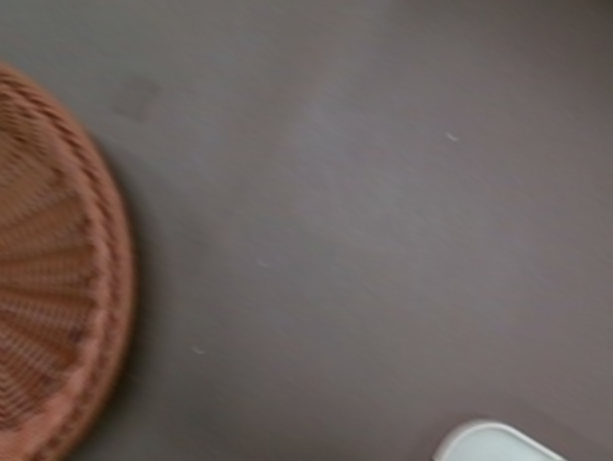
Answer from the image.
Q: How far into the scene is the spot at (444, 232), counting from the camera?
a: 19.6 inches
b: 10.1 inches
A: a: 19.6 inches
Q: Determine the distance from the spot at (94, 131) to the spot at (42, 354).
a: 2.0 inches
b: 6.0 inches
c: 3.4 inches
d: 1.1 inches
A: b: 6.0 inches
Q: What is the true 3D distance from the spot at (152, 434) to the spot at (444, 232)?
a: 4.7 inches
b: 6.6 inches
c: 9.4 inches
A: c: 9.4 inches
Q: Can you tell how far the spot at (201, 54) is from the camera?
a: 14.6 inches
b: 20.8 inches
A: b: 20.8 inches
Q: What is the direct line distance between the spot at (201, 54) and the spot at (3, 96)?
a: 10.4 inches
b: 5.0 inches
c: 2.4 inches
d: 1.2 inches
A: b: 5.0 inches
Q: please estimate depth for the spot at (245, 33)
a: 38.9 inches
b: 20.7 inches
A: b: 20.7 inches
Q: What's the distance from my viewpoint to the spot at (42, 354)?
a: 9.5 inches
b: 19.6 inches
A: b: 19.6 inches
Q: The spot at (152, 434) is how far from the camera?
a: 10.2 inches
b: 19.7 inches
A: b: 19.7 inches
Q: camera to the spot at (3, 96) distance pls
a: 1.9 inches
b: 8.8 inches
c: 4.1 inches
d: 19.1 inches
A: d: 19.1 inches
